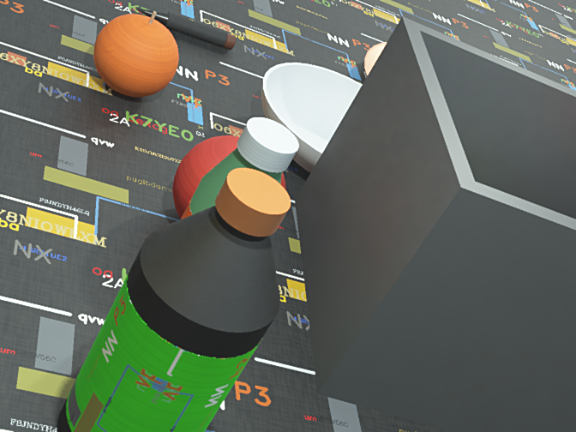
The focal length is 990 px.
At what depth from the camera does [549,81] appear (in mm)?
715

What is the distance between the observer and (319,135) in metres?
0.86

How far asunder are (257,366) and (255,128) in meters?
0.16

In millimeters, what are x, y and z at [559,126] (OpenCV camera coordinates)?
(200, -66, 728)

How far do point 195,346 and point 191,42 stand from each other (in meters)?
0.51

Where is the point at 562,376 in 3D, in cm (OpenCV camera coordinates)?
(17.1, 10.0, 61.6)

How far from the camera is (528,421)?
0.64 metres

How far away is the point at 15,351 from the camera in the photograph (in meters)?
0.53

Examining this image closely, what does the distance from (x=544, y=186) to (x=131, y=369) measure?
1.381 ft

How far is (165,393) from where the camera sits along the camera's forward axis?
45.1 cm

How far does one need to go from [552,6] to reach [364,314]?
3.550 feet

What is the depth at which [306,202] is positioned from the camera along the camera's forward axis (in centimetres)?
74.2

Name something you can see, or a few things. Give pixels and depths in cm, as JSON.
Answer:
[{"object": "marker", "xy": [193, 28], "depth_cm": 89.2}, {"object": "bottle", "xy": [185, 317], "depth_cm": 42.6}]

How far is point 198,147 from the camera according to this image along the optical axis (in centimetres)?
65.8

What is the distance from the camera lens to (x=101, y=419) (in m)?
0.47
